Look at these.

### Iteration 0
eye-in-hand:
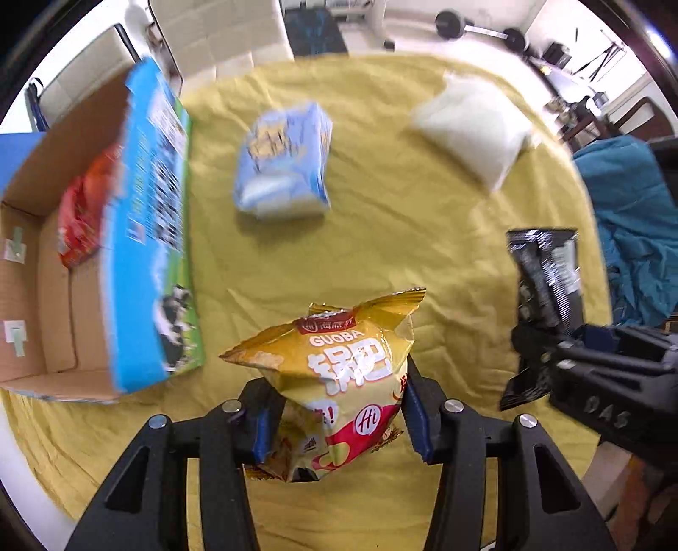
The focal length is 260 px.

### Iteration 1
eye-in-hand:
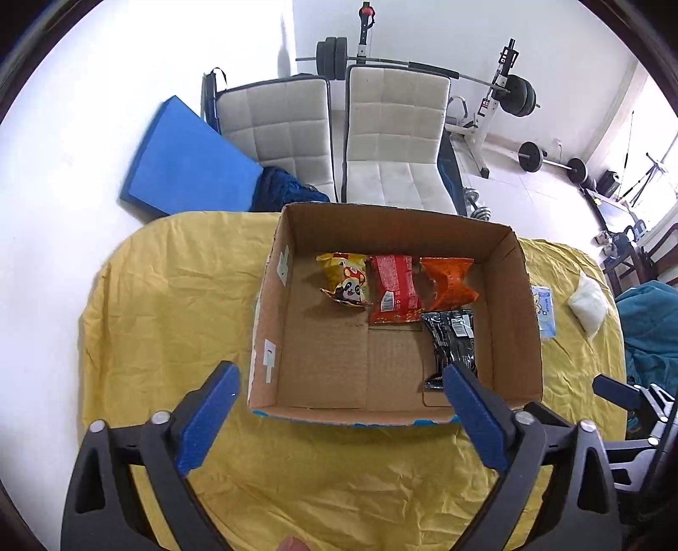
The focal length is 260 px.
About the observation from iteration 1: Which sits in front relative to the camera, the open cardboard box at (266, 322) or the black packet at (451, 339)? open cardboard box
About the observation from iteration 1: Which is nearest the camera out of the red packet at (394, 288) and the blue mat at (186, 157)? red packet
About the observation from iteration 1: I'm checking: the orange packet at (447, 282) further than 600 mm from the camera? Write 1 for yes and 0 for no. 0
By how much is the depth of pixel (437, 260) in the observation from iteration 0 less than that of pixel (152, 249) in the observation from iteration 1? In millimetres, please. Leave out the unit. 206
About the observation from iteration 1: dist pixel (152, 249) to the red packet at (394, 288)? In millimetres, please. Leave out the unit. 435
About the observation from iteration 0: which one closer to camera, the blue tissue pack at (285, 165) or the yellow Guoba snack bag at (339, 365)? yellow Guoba snack bag
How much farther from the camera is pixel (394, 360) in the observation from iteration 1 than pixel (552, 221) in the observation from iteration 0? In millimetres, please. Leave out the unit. 156
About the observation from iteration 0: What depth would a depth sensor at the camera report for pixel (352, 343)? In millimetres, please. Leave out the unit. 90
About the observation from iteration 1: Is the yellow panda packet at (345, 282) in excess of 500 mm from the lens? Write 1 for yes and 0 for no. 0
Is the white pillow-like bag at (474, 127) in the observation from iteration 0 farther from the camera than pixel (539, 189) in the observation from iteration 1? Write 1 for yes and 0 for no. 0
